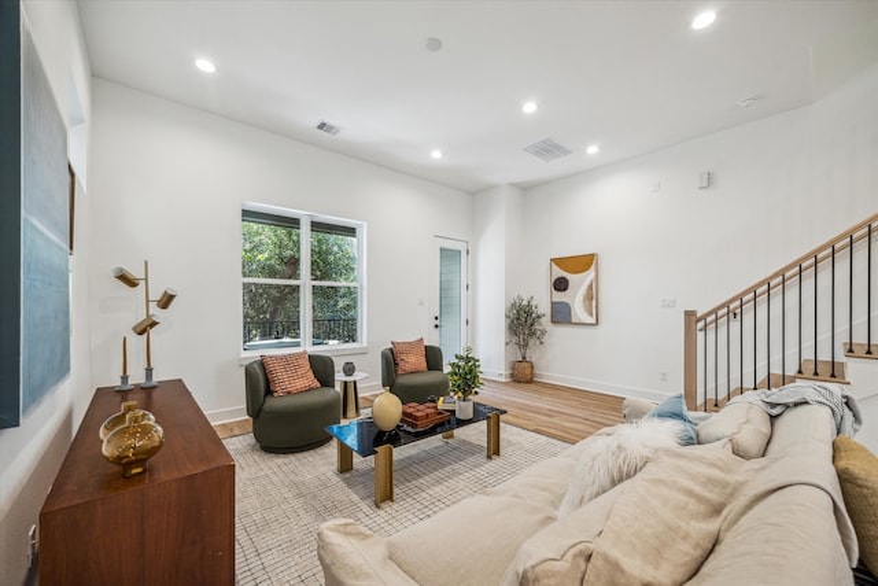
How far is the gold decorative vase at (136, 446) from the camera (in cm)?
122.6
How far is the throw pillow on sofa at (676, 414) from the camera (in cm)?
166.1
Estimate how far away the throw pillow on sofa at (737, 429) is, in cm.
142.6
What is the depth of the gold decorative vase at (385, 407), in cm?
248.6
